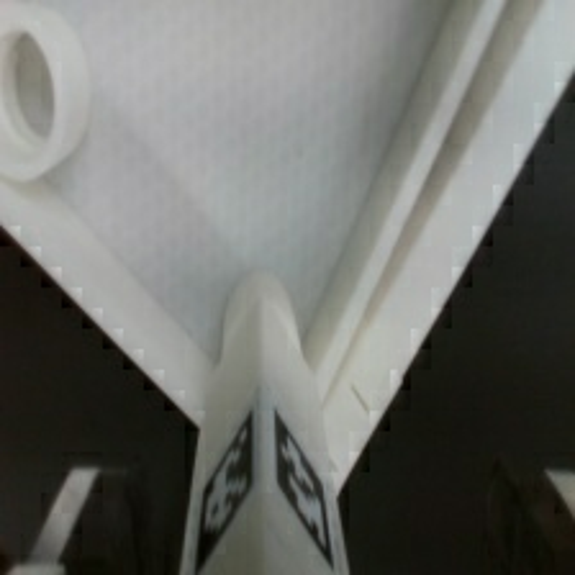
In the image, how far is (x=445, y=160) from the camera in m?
0.161

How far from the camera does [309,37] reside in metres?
0.168

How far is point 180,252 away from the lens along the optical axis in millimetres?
178

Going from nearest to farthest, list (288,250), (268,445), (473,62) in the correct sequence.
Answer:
(268,445)
(473,62)
(288,250)

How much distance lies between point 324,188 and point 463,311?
0.081m

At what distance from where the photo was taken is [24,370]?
0.180m

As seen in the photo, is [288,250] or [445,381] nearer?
[288,250]

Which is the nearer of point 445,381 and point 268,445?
point 268,445

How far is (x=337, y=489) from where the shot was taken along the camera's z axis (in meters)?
0.176

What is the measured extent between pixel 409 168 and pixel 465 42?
3.4 centimetres

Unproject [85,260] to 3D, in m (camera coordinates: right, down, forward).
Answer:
(-0.080, -0.005, 0.159)

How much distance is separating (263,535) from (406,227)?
10.5cm

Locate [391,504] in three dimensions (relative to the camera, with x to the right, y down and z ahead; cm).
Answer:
(5.3, 6.7, 21.7)

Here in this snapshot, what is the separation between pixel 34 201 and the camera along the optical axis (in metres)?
0.154

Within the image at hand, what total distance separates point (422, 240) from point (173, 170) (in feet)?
0.340

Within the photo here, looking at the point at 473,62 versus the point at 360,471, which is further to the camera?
the point at 360,471

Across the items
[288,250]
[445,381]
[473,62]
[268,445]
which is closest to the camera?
[268,445]

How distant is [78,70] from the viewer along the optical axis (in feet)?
0.501

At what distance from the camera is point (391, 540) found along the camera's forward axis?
0.727 ft

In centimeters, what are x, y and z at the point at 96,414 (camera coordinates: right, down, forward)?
(-9.0, 3.4, 18.8)

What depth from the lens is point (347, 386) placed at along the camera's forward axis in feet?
0.553

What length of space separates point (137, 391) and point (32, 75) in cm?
8.5

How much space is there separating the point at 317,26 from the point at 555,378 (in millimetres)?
165
